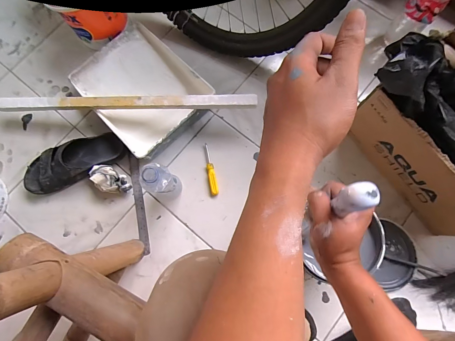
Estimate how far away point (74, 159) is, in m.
0.71
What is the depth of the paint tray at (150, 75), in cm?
78.7
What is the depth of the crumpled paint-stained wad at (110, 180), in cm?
74.6
